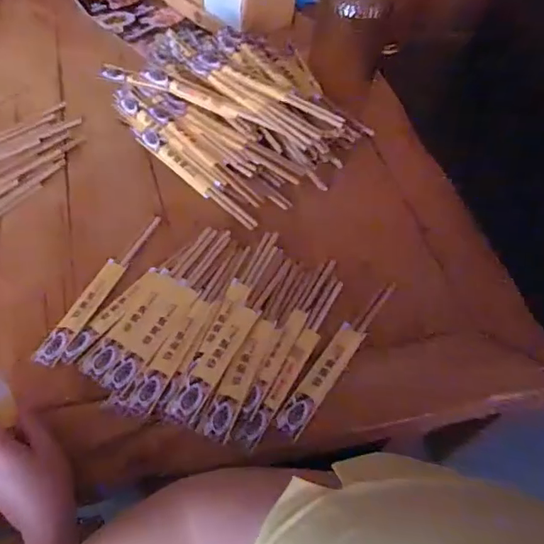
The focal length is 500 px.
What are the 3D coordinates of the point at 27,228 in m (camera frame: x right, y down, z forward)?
(-0.322, -0.057, 0.643)

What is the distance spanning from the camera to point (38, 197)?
68.2cm

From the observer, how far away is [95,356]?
0.534m

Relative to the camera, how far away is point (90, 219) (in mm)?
665

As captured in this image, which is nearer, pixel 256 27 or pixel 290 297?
pixel 290 297

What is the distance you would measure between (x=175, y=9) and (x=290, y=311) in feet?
2.457

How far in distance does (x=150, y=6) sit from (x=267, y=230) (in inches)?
26.01

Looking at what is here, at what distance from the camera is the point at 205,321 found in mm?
567

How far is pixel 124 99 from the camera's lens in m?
0.797

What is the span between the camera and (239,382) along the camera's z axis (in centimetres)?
52.6

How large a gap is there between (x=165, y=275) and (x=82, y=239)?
12.9 centimetres

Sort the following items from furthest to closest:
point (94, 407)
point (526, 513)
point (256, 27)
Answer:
1. point (256, 27)
2. point (94, 407)
3. point (526, 513)

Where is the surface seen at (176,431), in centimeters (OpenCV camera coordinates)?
(-9.5, 15.8, 48.0)

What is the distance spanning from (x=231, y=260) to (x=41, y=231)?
255mm

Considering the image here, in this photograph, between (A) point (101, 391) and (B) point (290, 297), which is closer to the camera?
(A) point (101, 391)

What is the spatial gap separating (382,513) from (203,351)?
33.1 centimetres

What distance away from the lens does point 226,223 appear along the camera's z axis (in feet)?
2.207

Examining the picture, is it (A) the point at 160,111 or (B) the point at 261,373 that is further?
(A) the point at 160,111

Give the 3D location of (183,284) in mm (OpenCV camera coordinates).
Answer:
(-108, 15, 601)

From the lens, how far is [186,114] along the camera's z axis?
2.421 feet

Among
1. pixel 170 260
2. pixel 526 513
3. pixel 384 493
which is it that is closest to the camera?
pixel 526 513

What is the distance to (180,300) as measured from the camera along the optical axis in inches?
22.91

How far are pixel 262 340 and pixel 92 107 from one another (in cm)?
51.8
